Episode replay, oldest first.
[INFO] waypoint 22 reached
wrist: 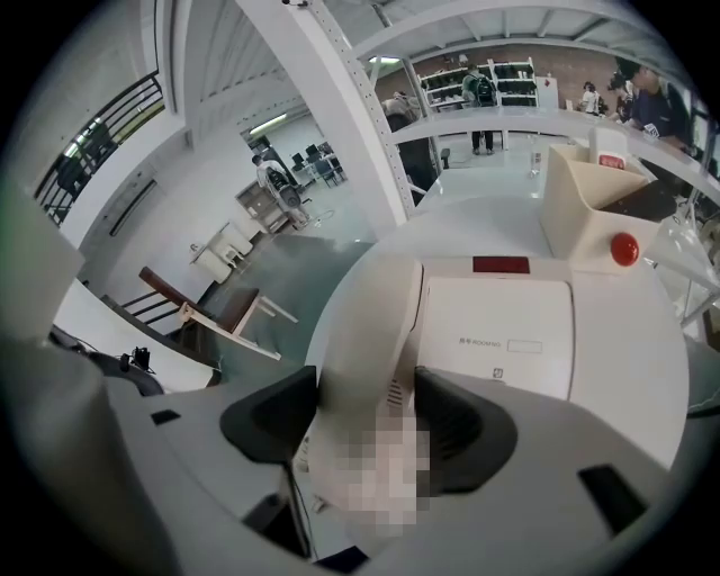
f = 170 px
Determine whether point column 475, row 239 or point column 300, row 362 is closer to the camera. point column 475, row 239
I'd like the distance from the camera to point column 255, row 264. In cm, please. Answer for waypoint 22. 263.8
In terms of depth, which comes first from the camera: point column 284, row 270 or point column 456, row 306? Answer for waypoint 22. point column 456, row 306
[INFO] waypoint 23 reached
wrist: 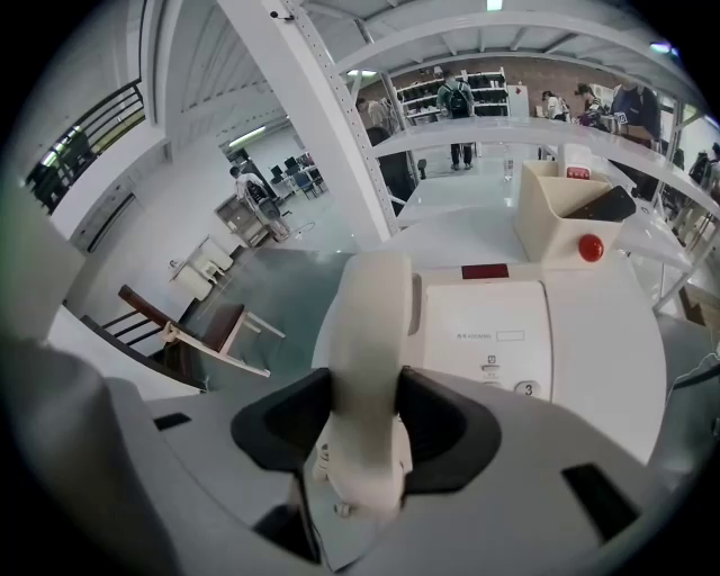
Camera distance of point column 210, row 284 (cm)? 282.8
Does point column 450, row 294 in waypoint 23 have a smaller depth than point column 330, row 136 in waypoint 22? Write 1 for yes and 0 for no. 1
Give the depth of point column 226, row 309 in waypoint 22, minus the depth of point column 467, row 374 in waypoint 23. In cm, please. 89.2
